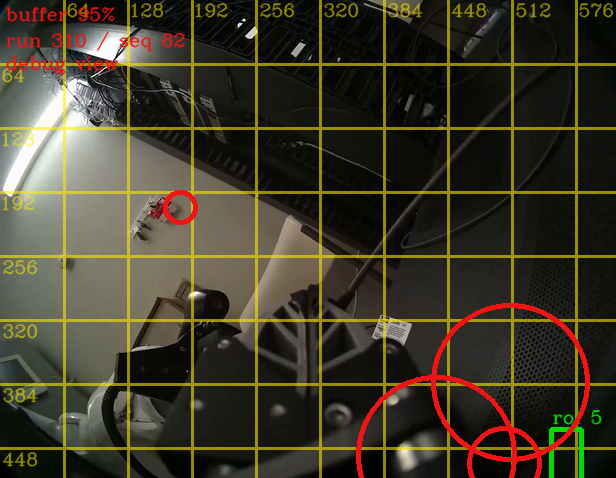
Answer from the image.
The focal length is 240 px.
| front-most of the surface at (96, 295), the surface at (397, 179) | surface at (397, 179) |
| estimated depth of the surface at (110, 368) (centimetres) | 87.5 |
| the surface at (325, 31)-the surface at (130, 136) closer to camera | surface at (325, 31) |
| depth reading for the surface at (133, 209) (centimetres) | 104.6 |
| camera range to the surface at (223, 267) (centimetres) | 105.1 |
